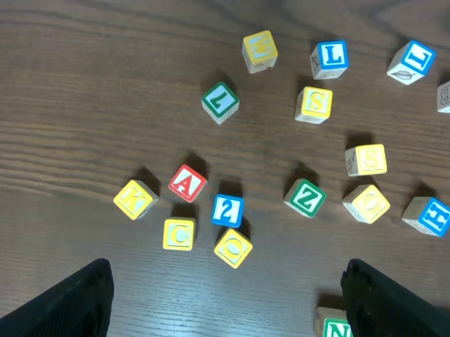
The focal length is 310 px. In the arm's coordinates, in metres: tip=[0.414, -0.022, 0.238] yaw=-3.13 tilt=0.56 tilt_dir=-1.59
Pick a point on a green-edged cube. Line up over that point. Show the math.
Green-edged cube: at (219, 99)
Going straight down, the gripper lands at: (219, 225)
Offset right in the picture ≈ -0.001 m
Offset up in the picture ≈ 0.130 m
Picture right, in the arm's axes = (cos(yaw), sin(yaw)) = (cos(-3.13), sin(-3.13)) = (-1.000, -0.012)
Picture up, in the arm's axes = (-sin(yaw), cos(yaw)) = (0.012, -1.000)
Move = offset right × picture right + offset up × picture up = -0.001 × (-1.000, -0.012) + 0.130 × (0.012, -1.000) = (0.003, -0.130) m
Goal = tip + move = (0.414, -0.022) + (0.003, -0.130) = (0.417, -0.152) m
Distance to move = √(0.003² + (-0.130)²) = 0.130 m
Lined up to begin with (within 0.02 m)? 0.130 ≥ 0.02, so no
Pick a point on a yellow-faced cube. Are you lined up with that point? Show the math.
Yellow-faced cube: at (234, 245)
Going straight down, the gripper lands at: (219, 225)
Offset right in the picture ≈ 0.015 m
Offset up in the picture ≈ -0.020 m
Picture right, in the arm's axes = (cos(yaw), sin(yaw)) = (cos(-3.13), sin(-3.13)) = (-1.000, -0.012)
Picture up, in the arm's axes = (-sin(yaw), cos(yaw)) = (0.012, -1.000)
Move = offset right × picture right + offset up × picture up = 0.015 × (-1.000, -0.012) + (-0.020) × (0.012, -1.000) = (-0.015, 0.020) m
Goal = tip + move = (0.414, -0.022) + (-0.015, 0.020) = (0.399, -0.002) m
Distance to move = √((-0.015)² + 0.020²) = 0.025 m
Lined up (within 0.02 m)? 0.025 ≥ 0.02, so no
